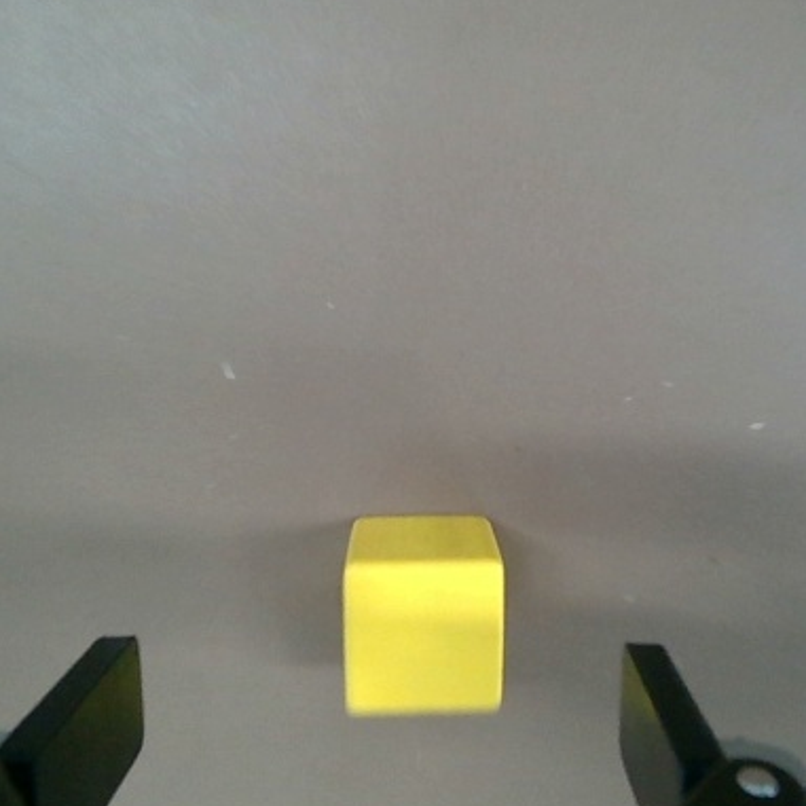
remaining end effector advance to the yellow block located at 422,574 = 3.1 inches
